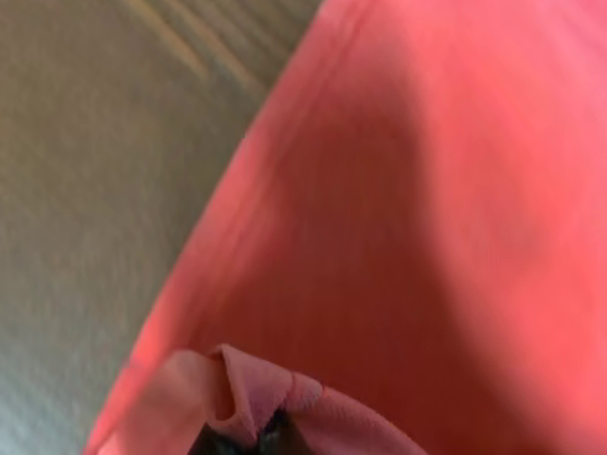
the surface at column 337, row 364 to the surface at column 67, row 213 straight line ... 11.7cm
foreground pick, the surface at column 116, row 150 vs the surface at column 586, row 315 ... the surface at column 116, row 150
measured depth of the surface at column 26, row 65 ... 21.9cm
